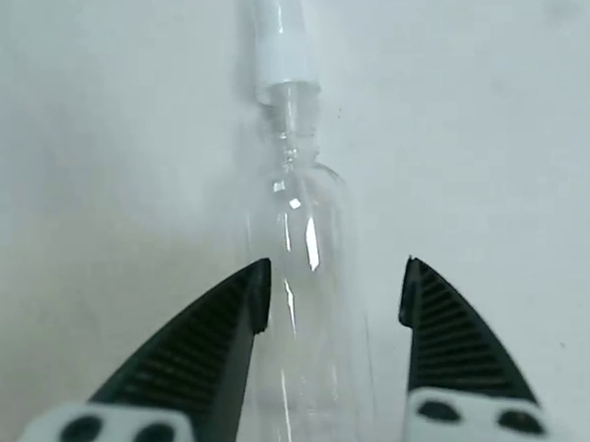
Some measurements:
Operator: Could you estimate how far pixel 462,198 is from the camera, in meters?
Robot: It's 0.163 meters away.
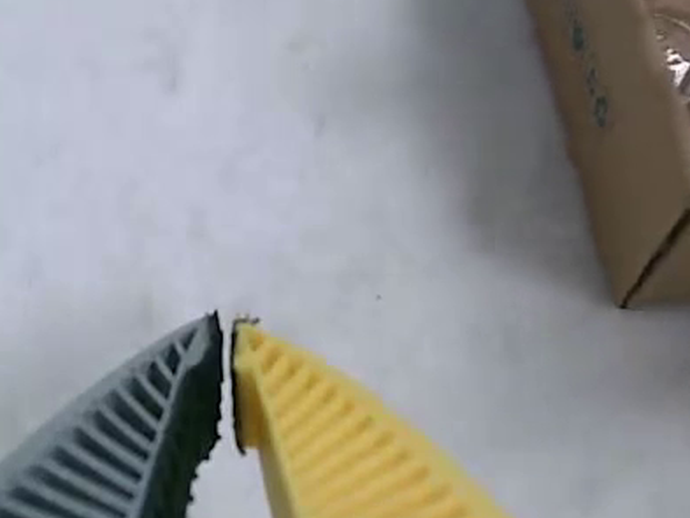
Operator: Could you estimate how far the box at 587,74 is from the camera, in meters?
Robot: It's 0.196 meters away.
